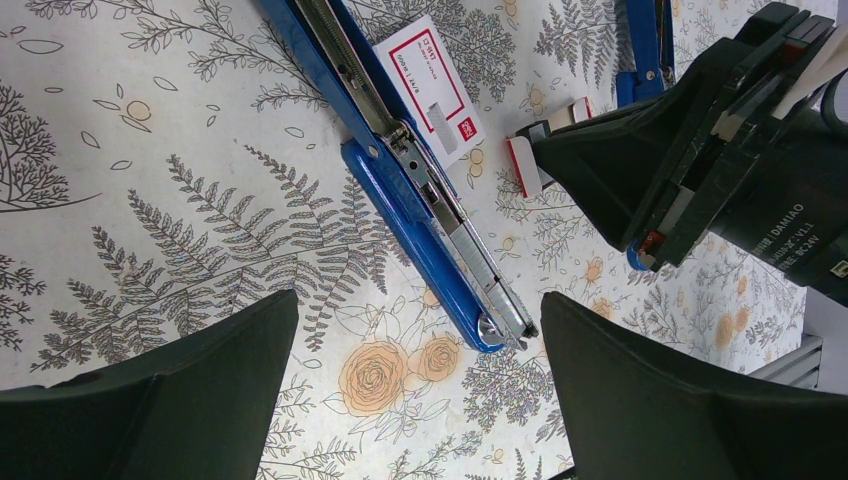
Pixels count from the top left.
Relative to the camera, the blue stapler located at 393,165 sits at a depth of 19 centimetres.
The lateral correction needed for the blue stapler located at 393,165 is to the left.
